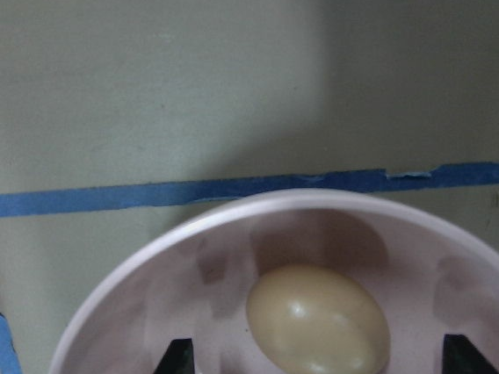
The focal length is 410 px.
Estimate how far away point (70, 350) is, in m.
0.11
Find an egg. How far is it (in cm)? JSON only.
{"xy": [318, 325], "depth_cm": 14.6}
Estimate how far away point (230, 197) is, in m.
0.17
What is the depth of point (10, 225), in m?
0.17
